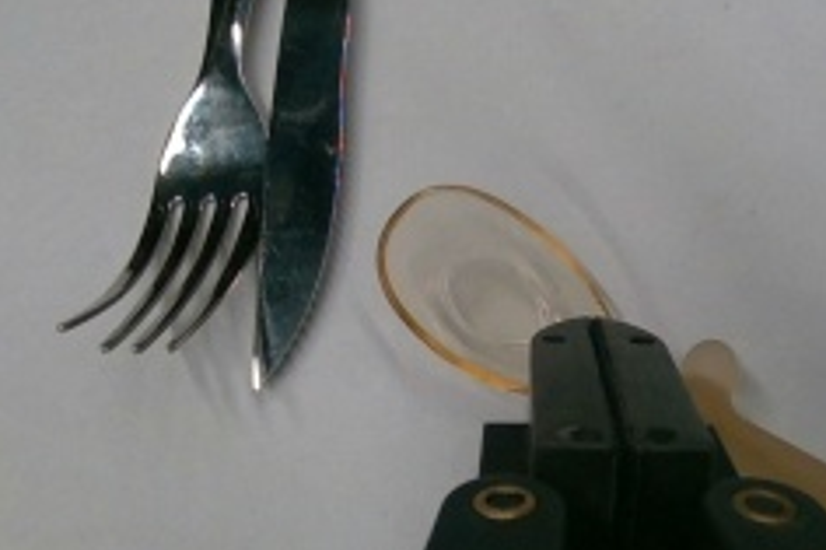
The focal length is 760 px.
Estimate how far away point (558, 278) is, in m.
0.133
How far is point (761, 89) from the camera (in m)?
0.144
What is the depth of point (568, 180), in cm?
14.0
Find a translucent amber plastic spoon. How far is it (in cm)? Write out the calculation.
Location: (481, 285)
Endpoints: (424, 342), (540, 226)
Size in the image = √((540 - 424)² + (342 - 226)²) = 164 px
Real size ≈ 2.9 cm
Depth = focal length · real size / size in the image = 760 · 2.9 / 164 = 13.4 cm
